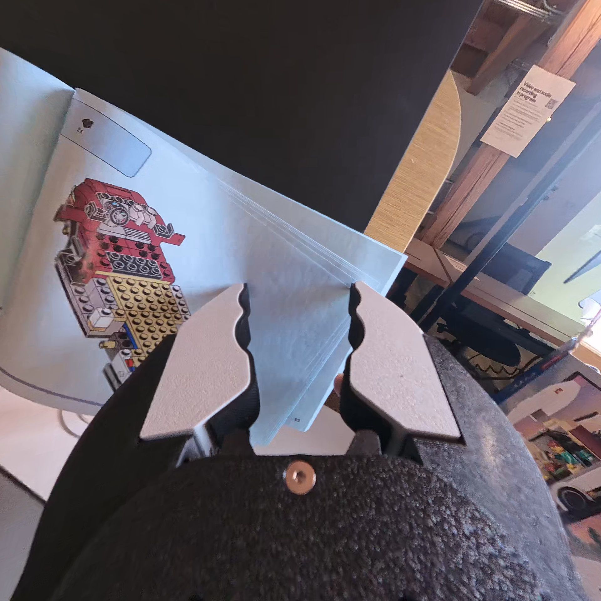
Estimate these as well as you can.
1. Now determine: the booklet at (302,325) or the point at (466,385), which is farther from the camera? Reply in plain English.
Of the booklet at (302,325) and the point at (466,385), the more distant from the viewpoint is the booklet at (302,325).
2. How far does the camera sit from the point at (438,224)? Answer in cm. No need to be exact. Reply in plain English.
Measured from the camera, the point at (438,224) is 210 cm away.
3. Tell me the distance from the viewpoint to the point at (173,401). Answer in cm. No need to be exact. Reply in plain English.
In camera coordinates, the point at (173,401) has a depth of 7 cm.
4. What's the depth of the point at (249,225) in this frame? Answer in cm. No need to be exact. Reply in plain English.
The depth of the point at (249,225) is 12 cm.
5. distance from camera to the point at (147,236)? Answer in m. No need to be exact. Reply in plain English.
From the viewpoint of this photo, the point at (147,236) is 0.12 m away.
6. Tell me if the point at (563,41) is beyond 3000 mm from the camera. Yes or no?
No
